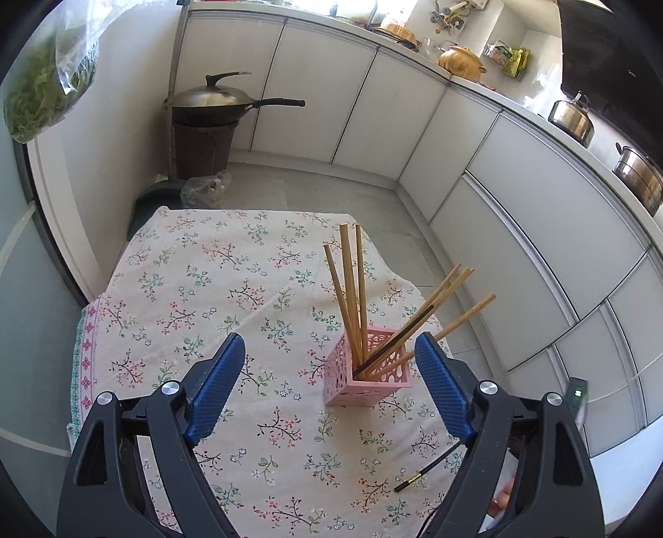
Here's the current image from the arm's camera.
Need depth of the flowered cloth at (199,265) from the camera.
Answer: The estimated depth of the flowered cloth at (199,265) from the camera is 37.9 cm.
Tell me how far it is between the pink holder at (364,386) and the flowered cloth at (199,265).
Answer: In the real scene, the pink holder at (364,386) and the flowered cloth at (199,265) are separated by 31.1 cm, point to point.
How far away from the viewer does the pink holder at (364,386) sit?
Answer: In this image, the depth of the pink holder at (364,386) is roughly 24.2 cm.
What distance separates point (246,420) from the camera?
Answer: The distance from the camera to point (246,420) is 26.2 cm.
